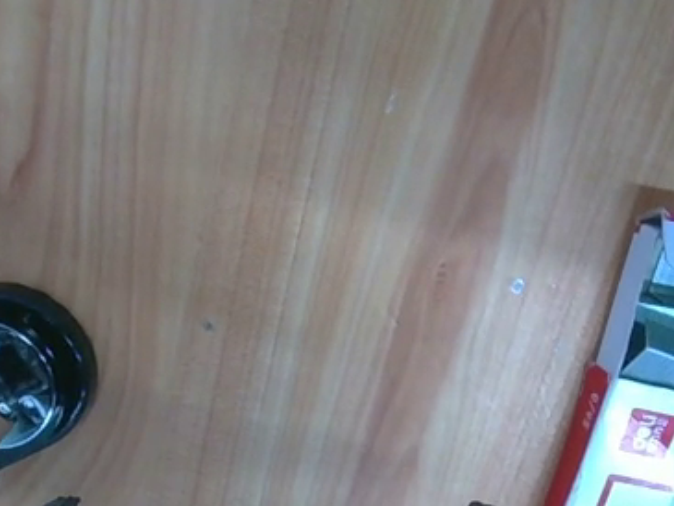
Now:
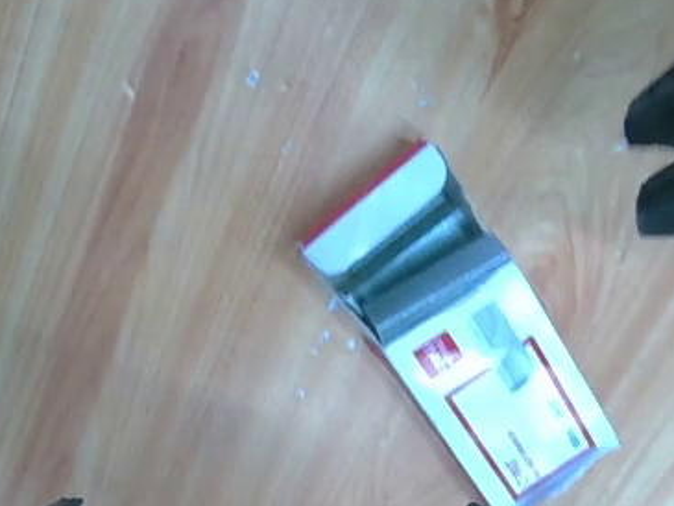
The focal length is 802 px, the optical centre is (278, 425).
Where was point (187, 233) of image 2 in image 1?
[457, 443]
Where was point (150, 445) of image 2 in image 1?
out of view
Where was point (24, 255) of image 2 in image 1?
[296, 483]
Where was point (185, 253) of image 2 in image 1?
[456, 462]
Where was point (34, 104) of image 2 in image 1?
[296, 346]
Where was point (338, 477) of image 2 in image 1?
out of view
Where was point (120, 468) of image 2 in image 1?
out of view
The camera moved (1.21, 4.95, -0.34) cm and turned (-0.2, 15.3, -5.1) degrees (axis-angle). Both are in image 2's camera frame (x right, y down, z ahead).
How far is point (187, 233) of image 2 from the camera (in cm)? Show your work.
Match in image 1: (457, 443)
Lens distortion: small
Without the rotation = (457, 443) rotated by (0.2, -15.3, 5.1) degrees = (238, 446)
Parallax in y = 446 - 233 = 213 px
Pixels from centre = 446 - 425 = 21 px
Depth = (focal length · move down - pixels from centre · move ahead) / parallax = (802 · 4.95 - 21 · (-0.34)) / 213 = (3969.9 - (-7.14)) / 213 = 3977.04 / 213 = 18.7 cm
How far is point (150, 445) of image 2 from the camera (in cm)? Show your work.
Match in image 1: out of view, so can't triangulate
Estimated depth ≈ 20.7 cm
